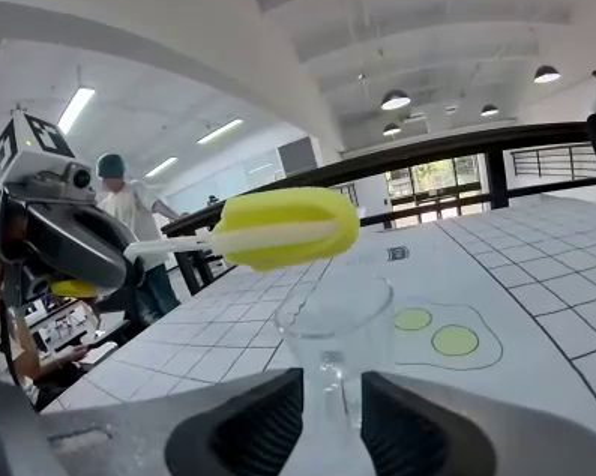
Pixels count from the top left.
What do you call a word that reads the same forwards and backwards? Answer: A palindrome
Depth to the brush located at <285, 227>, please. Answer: 13 cm
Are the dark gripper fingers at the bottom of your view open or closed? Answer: Partly open
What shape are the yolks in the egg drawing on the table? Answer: Round
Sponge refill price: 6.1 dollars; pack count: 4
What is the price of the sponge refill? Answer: 6.1 dollars
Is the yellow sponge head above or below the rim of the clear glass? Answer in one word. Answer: Above
